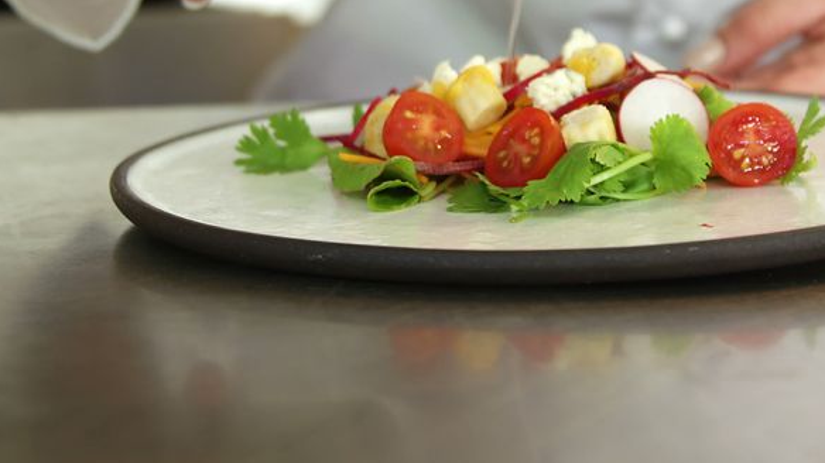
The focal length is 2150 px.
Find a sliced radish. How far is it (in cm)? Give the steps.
Location: (659, 107)
Edge pixels: (619, 117), (701, 102)
Apparent size = √((701 − 619)² + (117 − 102)²) = 83 px
True size ≈ 2.5 cm
Distance = focal length × true size / apparent size = 2150 × 2.5 / 83 = 64.8 cm
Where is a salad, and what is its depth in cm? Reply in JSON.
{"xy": [543, 134], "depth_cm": 62.7}
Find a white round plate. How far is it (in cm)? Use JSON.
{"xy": [568, 239], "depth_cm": 58.2}
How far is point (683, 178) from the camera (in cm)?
62.7
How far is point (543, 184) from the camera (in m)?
0.610
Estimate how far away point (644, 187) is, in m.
0.628
